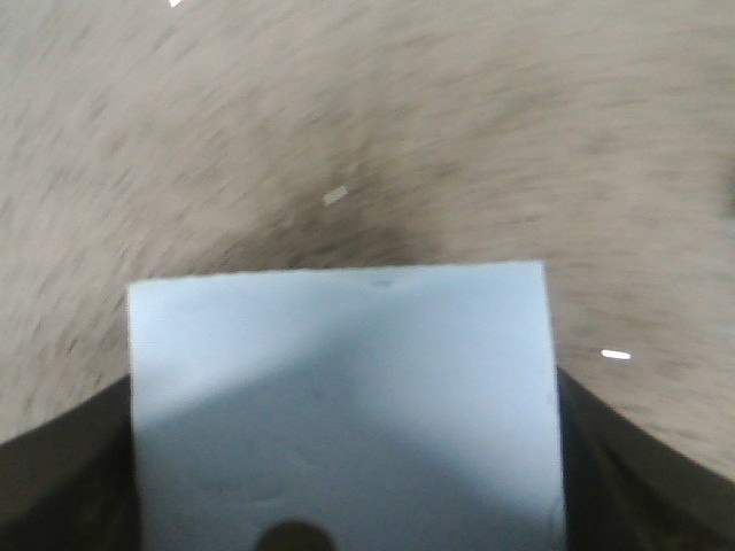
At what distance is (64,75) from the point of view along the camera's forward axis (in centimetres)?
18.9

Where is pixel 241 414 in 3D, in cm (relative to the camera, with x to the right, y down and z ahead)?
(-1.8, 2.3, 8.0)

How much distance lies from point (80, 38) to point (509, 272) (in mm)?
175

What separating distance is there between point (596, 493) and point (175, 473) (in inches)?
2.33

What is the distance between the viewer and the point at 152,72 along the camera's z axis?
0.189 m

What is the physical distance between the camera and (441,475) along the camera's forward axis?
80 mm

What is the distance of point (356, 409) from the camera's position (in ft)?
0.263

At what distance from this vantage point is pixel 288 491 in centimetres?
7.9

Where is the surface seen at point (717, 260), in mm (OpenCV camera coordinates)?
(111, 3, 182)

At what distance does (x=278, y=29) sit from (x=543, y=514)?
0.165 meters

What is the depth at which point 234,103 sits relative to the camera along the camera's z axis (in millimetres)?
188

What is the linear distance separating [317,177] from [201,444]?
11.8 cm

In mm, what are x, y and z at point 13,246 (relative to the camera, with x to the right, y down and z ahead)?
(-115, -1, 185)

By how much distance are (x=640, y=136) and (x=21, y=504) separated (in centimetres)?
18.9

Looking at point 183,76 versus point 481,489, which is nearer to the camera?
point 481,489

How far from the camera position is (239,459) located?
0.261 feet

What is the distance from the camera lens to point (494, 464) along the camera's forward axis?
0.263 ft

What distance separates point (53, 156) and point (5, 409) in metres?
0.082

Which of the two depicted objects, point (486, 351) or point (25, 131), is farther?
point (25, 131)

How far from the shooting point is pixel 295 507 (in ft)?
0.258

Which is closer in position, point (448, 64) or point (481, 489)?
point (481, 489)
